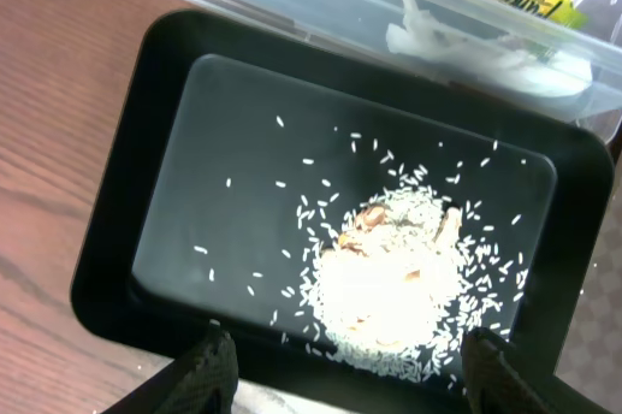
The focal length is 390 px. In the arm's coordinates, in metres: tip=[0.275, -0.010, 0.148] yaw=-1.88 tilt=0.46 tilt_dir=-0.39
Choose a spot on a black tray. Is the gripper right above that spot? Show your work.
Black tray: at (116, 236)
Where the gripper would land: (333, 265)
Gap right in the picture: about -0.131 m
Gap up in the picture: about 0.018 m
Picture right, in the arm's axes = (cos(yaw), sin(yaw)) = (cos(-1.88), sin(-1.88)) = (-0.304, -0.953)
Picture up, in the arm's axes = (-sin(yaw), cos(yaw)) = (0.953, -0.304)
Move = gap right * picture right + gap up * picture up = -0.131 * (-0.304, -0.953) + 0.018 * (0.953, -0.304) = (0.057, 0.119) m
New position = tip + move = (0.275, -0.010) + (0.057, 0.119) = (0.332, 0.109) m
Length of the move = sqrt(0.057^2 + 0.119^2) = 0.132 m
Lined up (within 0.02 m)? 0.132 >= 0.02, so no
